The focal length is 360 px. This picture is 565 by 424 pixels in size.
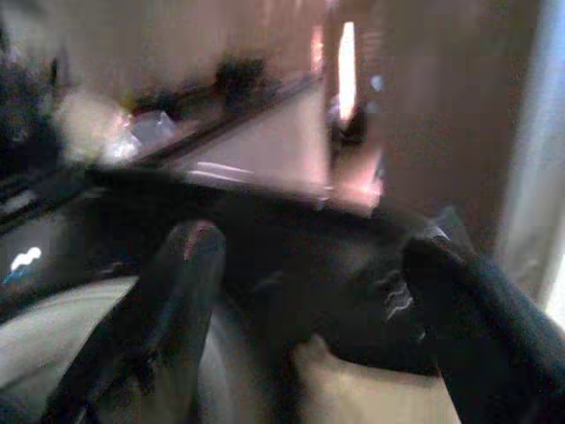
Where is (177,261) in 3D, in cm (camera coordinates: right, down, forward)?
(-2.3, 1.0, 7.6)

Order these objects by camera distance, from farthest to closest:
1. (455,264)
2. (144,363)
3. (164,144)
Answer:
(164,144), (455,264), (144,363)

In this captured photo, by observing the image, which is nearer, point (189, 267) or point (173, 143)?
point (189, 267)

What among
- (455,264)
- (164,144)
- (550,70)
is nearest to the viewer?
(455,264)

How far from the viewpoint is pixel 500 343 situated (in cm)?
6.5

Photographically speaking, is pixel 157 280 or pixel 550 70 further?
pixel 550 70

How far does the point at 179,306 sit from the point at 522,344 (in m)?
0.061

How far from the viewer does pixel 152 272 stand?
7.3cm

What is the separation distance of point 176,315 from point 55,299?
0.399 meters

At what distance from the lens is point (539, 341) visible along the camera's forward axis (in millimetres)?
60

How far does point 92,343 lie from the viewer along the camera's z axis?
6.0cm

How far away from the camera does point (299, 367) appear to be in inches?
10.50

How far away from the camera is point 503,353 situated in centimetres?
6.4

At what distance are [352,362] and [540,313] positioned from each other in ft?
0.631

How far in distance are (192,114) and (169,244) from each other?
918 mm

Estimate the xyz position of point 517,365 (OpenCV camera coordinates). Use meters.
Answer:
(0.039, 0.026, 0.061)

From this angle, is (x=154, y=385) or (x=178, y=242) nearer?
(x=154, y=385)

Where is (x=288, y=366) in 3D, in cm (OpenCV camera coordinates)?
(0.2, 11.9, 27.7)

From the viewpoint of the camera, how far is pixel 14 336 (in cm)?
36.4

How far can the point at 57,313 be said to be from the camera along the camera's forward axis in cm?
38.3

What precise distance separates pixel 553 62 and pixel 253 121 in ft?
2.448

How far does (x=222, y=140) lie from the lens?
0.898 meters
